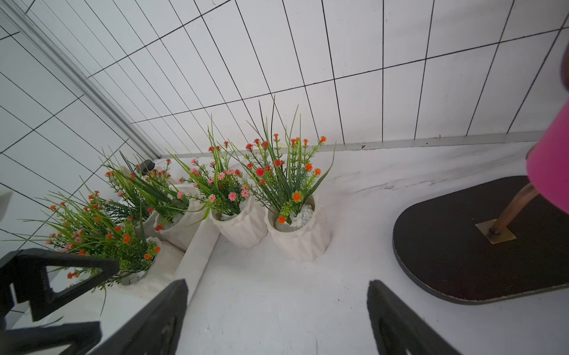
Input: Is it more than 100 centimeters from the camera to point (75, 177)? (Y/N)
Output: N
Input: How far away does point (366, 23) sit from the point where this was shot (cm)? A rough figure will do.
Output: approx. 29 centimeters
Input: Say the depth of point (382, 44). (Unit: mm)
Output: approx. 302 millimeters
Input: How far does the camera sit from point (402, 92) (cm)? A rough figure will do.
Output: approx. 34 centimeters
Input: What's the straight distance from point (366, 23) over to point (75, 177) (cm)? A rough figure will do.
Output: approx. 84 centimeters
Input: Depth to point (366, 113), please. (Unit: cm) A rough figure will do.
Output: approx. 39 centimeters
